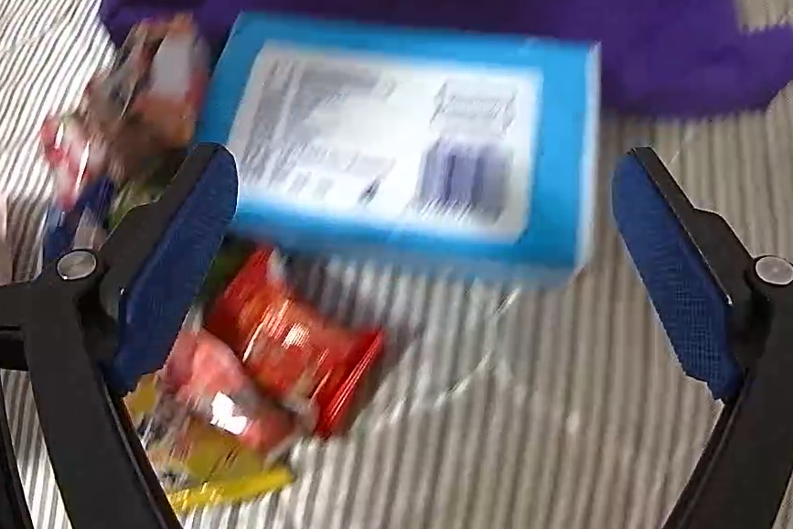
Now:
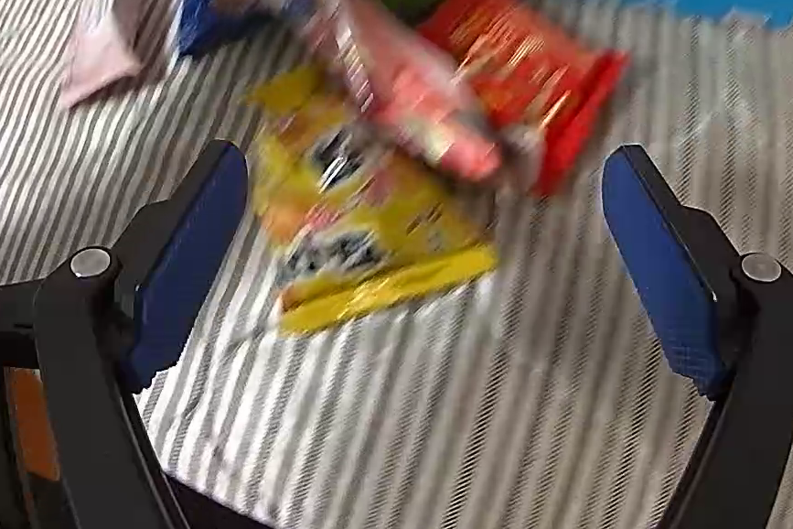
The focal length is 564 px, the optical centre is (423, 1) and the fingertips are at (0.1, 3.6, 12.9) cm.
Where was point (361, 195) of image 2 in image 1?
[170, 453]
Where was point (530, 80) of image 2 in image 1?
[299, 362]
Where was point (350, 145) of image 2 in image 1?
[155, 422]
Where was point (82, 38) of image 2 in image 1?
out of view
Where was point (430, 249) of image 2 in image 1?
[236, 475]
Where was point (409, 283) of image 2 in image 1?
[227, 492]
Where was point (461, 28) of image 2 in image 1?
[245, 311]
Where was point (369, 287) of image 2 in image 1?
[197, 494]
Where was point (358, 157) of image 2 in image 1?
[162, 430]
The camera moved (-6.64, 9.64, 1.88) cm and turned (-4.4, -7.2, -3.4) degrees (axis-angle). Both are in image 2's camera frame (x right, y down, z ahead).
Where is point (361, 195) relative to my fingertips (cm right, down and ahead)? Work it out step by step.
Match in image 1: (170, 453)
Lens distortion: too large to triangulate
Estimated depth ≈ 14.5 cm
Right of the camera ≈ -1.7 cm
Down from the camera ≈ 5.2 cm
From the fingertips = (right, down, depth) - fingertips = (-1.7, 5.2, 14.5) - (0.1, 3.6, 12.9) = (-1.8, 1.6, 1.6) cm
Would closing now pinch that exact spot? no
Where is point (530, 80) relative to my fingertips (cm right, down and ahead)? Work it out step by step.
Match in image 1: (299, 362)
Lens distortion: too large to triangulate
Estimated depth ≈ 17.7 cm
Right of the camera = (x - centre x) × depth / focal length = (530 - 423) × 17.7 / 564 = 3.4 cm
Down from the camera = (y - centre y) × depth / focal length = (80 - 1) × 17.7 / 564 = 2.5 cm
From the fingertips = (right, down, depth) - fingertips = (3.4, 2.5, 17.7) - (0.1, 3.6, 12.9) = (3.3, -1.1, 4.8) cm
Would closing now pinch that exact spot? no
